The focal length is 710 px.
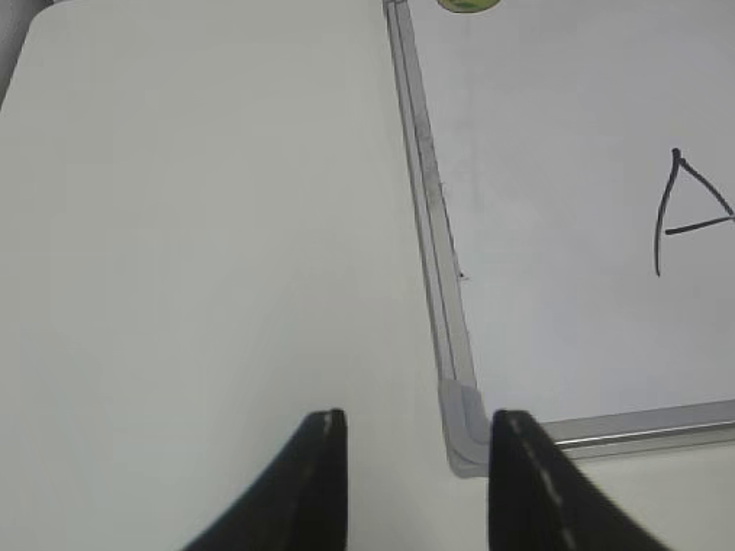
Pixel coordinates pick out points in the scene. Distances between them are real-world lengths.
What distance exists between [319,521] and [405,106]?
0.441 meters

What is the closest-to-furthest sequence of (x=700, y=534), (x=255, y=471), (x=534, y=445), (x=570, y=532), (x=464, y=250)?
(x=570, y=532) < (x=534, y=445) < (x=700, y=534) < (x=255, y=471) < (x=464, y=250)

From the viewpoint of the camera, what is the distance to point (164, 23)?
620 millimetres

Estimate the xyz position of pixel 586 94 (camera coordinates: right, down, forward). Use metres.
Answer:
(0.151, -0.124, 0.488)

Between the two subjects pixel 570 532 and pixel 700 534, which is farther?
pixel 700 534

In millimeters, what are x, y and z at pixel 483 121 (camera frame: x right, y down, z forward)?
(80, -106, 487)

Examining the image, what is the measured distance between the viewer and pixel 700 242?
1.309 ft

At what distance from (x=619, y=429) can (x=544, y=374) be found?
0.147ft

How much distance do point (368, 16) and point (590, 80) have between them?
0.634 feet

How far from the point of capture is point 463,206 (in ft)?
1.448

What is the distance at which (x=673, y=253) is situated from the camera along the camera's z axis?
0.398m

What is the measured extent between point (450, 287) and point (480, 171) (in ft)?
0.309

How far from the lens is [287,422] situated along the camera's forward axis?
1.212ft

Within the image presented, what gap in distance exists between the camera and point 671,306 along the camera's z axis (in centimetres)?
37.6

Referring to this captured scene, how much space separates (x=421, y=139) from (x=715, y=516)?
28.8cm

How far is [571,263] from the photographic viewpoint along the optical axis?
0.404 m

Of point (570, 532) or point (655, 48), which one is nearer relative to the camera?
point (570, 532)

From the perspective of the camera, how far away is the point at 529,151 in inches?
18.22

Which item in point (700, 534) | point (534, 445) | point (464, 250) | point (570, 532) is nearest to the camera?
point (570, 532)

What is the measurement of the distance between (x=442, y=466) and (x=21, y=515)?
208 mm

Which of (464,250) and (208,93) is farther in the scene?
(208,93)

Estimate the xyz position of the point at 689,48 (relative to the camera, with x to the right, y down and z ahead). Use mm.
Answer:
(228, -161, 502)

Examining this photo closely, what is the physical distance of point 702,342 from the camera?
0.361 metres
